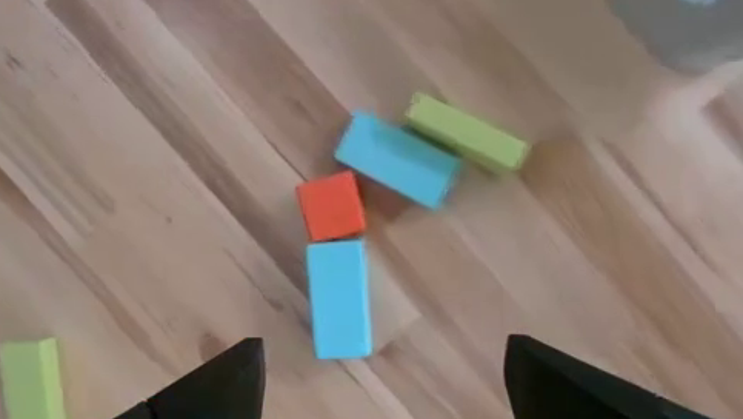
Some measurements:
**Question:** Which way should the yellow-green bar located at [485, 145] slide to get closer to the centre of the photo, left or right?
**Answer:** Left

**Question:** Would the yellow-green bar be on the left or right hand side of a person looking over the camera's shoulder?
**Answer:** Right

